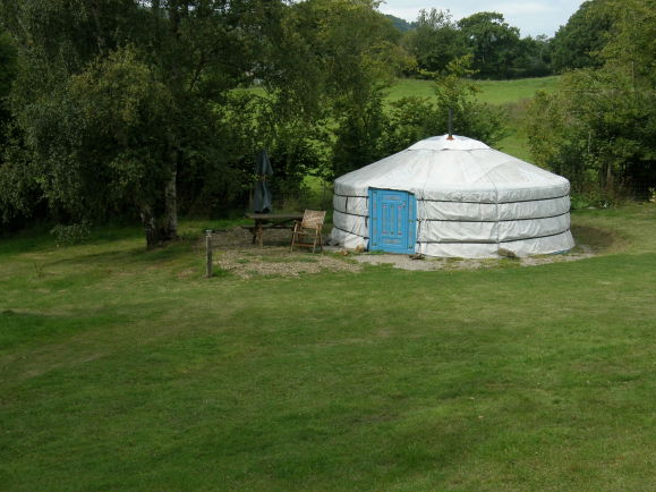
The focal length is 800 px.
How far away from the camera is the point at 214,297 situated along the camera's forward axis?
1253 centimetres

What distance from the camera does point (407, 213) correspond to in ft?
52.8

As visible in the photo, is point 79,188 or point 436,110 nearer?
point 79,188

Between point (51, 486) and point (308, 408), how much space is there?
2272 mm

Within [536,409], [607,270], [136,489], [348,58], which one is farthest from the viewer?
[348,58]

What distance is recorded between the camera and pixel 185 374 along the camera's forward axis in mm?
8427

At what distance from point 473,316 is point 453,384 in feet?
9.99

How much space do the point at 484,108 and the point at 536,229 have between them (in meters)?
8.42

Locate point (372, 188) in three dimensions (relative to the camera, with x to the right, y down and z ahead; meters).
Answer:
(0.92, -1.19, 16.57)

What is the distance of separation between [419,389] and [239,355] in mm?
2517

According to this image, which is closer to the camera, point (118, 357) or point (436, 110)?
point (118, 357)

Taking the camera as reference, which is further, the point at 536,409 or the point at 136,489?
the point at 536,409

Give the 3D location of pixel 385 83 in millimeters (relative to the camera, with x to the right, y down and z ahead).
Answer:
(1669, -4696, 23041)

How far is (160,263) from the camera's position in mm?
16075

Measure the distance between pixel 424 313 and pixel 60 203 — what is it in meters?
13.9

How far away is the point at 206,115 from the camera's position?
16665 mm

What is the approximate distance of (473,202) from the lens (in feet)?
51.4

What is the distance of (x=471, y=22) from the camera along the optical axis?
66520 millimetres

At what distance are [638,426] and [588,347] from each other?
237 cm

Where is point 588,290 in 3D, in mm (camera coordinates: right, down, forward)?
(3837, 659, 11736)

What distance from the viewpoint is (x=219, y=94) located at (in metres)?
17.5

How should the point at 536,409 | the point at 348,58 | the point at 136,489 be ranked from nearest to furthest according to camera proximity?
the point at 136,489 → the point at 536,409 → the point at 348,58

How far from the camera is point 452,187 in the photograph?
1571 centimetres
